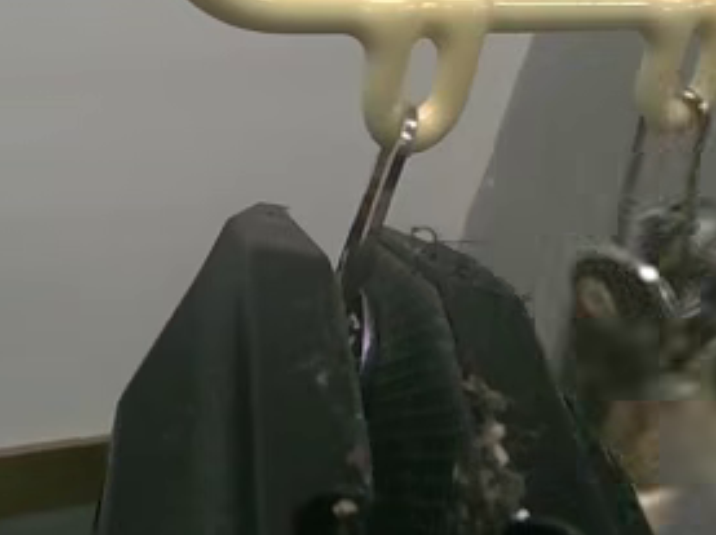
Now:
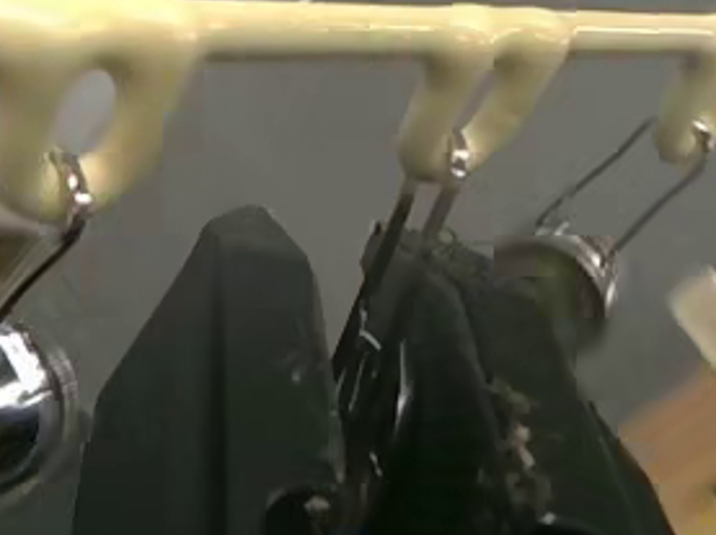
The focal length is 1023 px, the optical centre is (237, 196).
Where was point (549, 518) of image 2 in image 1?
on the gripper
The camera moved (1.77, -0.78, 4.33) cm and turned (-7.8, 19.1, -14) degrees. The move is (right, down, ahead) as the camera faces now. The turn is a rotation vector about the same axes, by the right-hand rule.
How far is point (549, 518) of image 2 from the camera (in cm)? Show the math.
In image 1: it moves with the camera, so can't triangulate
Estimated depth ≈ 6.4 cm
